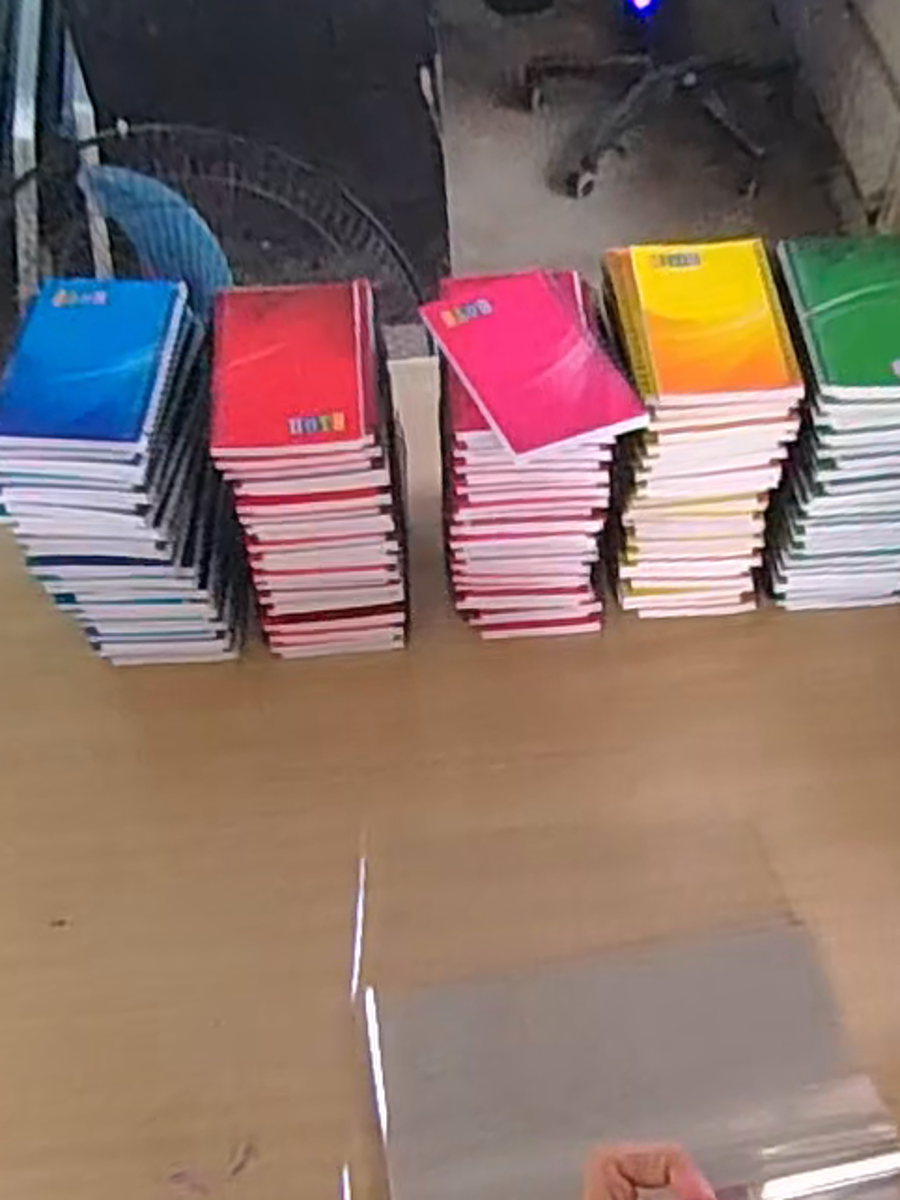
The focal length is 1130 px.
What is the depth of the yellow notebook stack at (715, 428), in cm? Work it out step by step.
Edges: (703, 240), (718, 616)
True size ~ 24.0 cm
Size in the image = sqrt((718 - 703)**2 + (616 - 240)**2) = 376 px
Distance = focal length * true size / size in the image = 1130 * 24.0 / 376 = 72.1 cm
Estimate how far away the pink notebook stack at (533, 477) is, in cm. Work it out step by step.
Edges: (526, 271), (559, 634)
True size ~ 22.6 cm
Size in the image = sqrt((559 - 526)**2 + (634 - 271)**2) = 364 px
Distance = focal length * true size / size in the image = 1130 * 22.6 / 364 = 70.2 cm
